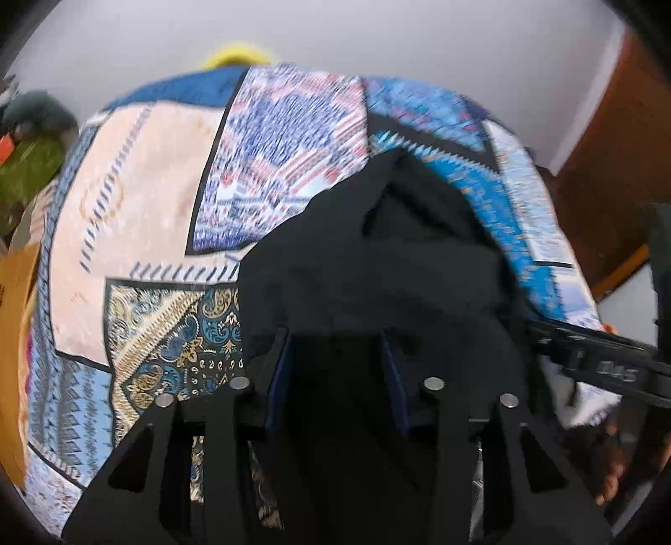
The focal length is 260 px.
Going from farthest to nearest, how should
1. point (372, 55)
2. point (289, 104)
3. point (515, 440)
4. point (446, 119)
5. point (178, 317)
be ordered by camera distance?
point (372, 55) > point (446, 119) > point (289, 104) > point (178, 317) > point (515, 440)

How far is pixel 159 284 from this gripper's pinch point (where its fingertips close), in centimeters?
14.5

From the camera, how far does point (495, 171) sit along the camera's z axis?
0.950ft

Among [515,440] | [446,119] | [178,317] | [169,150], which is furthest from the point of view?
[446,119]

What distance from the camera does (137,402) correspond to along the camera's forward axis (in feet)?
0.436

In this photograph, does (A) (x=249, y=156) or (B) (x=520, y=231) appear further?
(B) (x=520, y=231)

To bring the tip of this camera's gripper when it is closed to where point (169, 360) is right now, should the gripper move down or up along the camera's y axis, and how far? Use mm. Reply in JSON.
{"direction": "down", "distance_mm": 31}

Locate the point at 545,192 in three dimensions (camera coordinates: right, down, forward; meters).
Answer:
(0.361, -0.134, 0.319)

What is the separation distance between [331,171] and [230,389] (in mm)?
202

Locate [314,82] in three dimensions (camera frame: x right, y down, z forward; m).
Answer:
(-0.027, -0.237, 0.260)

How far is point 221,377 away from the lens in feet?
0.492

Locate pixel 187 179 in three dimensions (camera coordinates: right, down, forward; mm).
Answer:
(-143, -88, 206)

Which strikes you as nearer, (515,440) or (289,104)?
(515,440)

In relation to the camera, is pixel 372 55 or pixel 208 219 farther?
pixel 372 55

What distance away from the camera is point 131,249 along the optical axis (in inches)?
6.49

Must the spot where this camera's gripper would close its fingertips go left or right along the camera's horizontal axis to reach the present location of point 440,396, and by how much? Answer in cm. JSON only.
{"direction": "right", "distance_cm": 3.4}

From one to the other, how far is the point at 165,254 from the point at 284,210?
0.109 m

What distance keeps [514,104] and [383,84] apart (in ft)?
4.250

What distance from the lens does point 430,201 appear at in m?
0.207

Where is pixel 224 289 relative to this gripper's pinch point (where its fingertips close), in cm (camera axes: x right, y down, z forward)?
(-8.1, -2.1, 4.6)

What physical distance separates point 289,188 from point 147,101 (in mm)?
232

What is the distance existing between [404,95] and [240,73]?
230 mm

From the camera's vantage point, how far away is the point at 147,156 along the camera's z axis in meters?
0.187

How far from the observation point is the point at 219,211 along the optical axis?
0.679ft

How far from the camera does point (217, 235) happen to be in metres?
0.199

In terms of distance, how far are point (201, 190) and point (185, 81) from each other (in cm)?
19.7

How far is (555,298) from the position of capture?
8.94 inches
